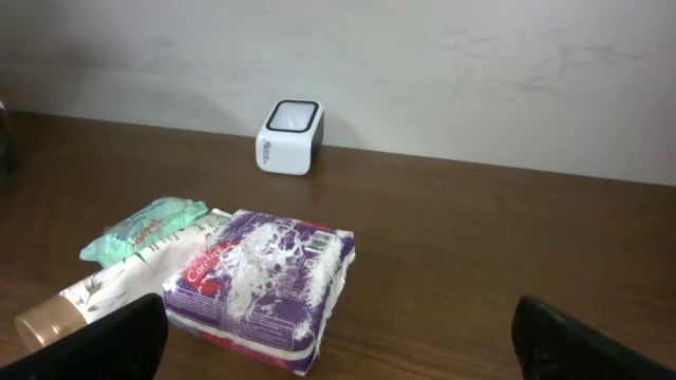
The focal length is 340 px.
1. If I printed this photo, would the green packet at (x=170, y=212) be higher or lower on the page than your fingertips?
higher
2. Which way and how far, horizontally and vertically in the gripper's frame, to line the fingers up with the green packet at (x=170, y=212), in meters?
0.180 left, 0.106 down
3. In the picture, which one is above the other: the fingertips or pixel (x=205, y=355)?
the fingertips
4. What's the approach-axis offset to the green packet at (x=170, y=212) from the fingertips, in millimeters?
253
